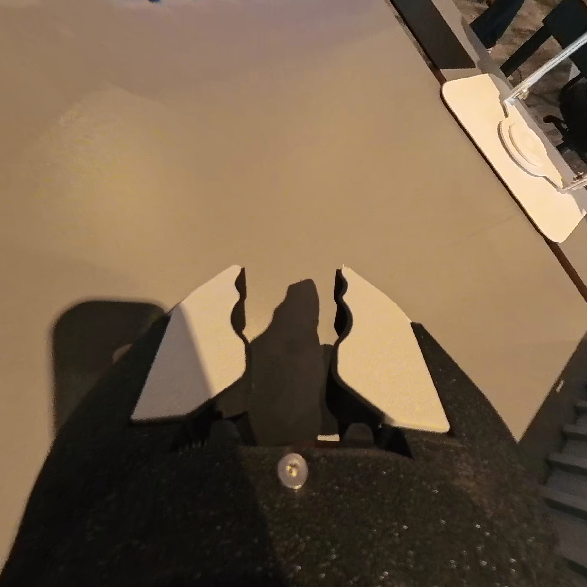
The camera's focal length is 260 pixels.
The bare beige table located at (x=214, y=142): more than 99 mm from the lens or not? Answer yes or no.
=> yes
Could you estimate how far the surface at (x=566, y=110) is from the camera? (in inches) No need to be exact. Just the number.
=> 58
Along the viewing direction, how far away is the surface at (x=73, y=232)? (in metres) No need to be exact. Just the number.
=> 0.13
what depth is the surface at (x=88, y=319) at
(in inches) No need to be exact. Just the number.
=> 5
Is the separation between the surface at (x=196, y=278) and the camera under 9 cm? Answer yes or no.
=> no
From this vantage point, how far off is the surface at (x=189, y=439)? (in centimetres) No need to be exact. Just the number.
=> 6
